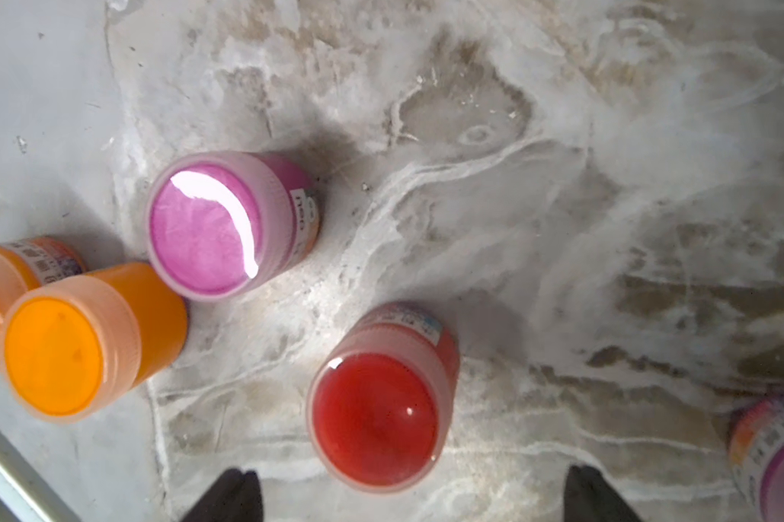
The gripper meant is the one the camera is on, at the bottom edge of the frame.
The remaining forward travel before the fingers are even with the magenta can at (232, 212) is 0.041 m.
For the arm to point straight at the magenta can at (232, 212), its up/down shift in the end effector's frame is 0.033 m up.
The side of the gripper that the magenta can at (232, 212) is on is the left.
